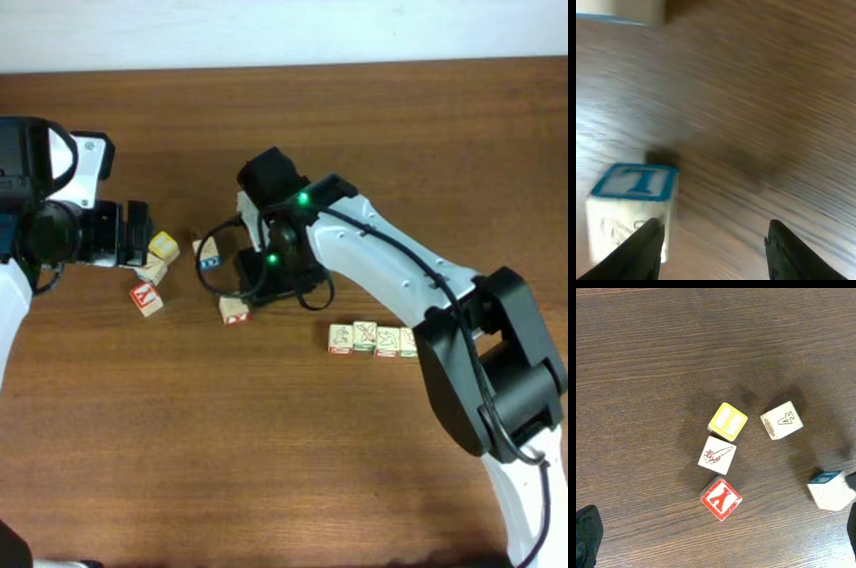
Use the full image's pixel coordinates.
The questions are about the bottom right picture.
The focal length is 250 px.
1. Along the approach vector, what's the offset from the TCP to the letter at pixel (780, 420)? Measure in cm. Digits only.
16.6
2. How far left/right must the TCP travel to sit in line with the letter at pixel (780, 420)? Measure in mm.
56 to the right
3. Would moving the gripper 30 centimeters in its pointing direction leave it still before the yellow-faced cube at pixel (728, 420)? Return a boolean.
false
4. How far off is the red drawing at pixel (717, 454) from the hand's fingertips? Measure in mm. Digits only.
154
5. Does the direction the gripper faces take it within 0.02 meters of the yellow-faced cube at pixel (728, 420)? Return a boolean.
false
